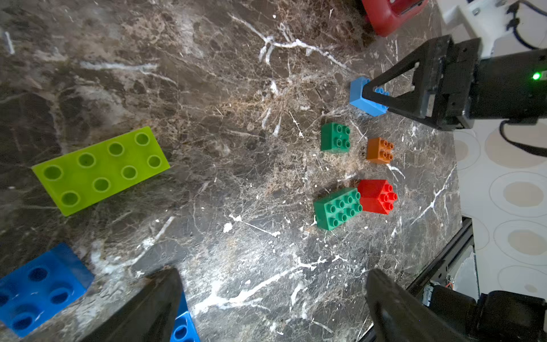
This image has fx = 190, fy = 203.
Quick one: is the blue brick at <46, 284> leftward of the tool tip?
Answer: yes
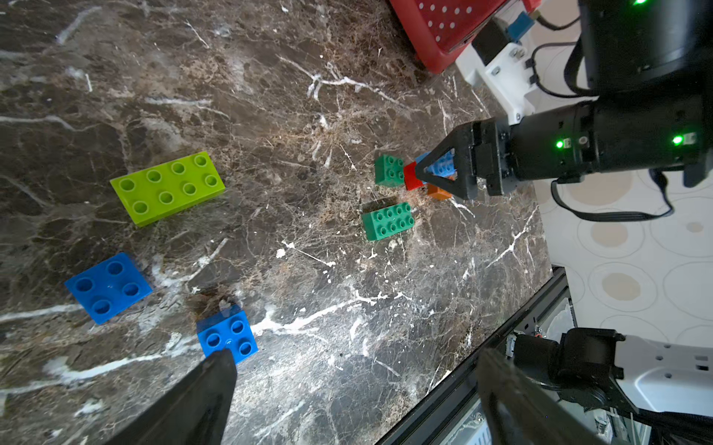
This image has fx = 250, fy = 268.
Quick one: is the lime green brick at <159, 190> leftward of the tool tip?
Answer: yes
